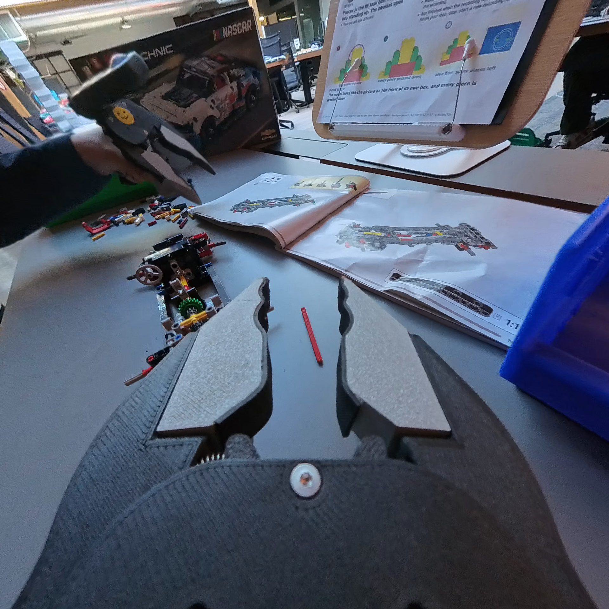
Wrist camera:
Quick one: depth of the point at (x=256, y=306)?
Answer:
4.3 inches
Quick one: depth of the point at (x=586, y=308)?
Answer:
7.5 inches
Quick one: depth of the point at (x=594, y=318)?
Answer:
7.2 inches
Quick one: depth of the point at (x=362, y=125)?
Answer:
15.2 inches
Quick one: depth of the point at (x=438, y=43)?
Answer:
12.5 inches
